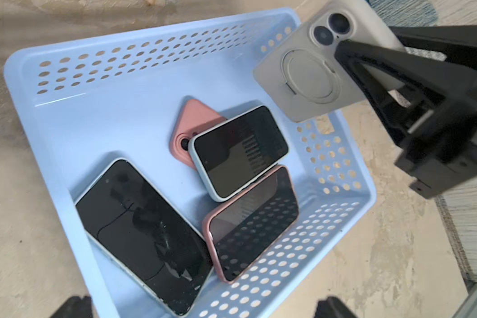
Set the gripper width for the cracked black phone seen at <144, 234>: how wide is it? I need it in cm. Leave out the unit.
6.8
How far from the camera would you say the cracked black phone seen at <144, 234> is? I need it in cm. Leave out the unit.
28.6
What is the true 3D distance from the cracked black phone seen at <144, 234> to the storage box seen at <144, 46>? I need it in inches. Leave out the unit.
6.5
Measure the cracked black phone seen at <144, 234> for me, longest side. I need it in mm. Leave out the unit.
142
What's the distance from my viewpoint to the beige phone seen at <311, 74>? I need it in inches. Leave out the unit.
10.4
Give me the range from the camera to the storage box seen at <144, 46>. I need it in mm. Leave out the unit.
278
